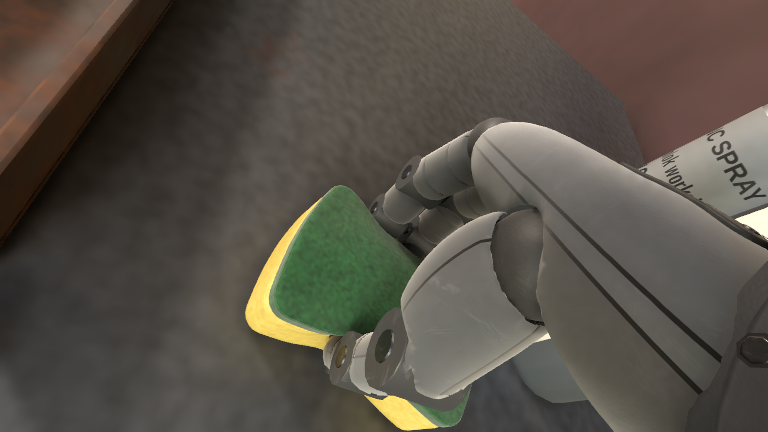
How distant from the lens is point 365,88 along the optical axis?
271mm

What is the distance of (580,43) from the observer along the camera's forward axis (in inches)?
32.07

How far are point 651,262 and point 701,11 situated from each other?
2.553 ft

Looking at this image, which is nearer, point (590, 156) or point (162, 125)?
point (590, 156)

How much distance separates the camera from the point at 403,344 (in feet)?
0.343

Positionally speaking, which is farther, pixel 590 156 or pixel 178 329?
pixel 178 329

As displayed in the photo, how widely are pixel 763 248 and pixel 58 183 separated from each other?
0.191 meters

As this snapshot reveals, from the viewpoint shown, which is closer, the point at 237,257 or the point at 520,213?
the point at 520,213

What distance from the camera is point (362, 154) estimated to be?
0.242 meters

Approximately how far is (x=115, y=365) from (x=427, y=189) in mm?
122

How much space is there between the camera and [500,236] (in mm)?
87

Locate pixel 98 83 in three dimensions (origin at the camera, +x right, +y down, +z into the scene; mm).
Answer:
(-102, -47, 147)

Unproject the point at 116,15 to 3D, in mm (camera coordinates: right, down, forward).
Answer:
(-91, -68, 140)

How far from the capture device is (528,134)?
10.9cm

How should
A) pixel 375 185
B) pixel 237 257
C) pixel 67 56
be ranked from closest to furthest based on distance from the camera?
pixel 67 56 < pixel 237 257 < pixel 375 185

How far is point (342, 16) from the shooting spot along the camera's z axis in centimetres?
29.2

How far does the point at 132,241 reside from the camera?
0.150 metres

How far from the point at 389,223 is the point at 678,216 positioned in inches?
5.00

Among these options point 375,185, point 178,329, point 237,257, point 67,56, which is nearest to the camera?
point 67,56

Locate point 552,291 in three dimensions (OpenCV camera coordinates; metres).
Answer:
(0.030, 0.013, 0.073)

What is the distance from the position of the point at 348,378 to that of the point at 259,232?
3.09 inches

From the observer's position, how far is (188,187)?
171 millimetres

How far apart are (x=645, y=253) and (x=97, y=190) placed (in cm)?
16.9
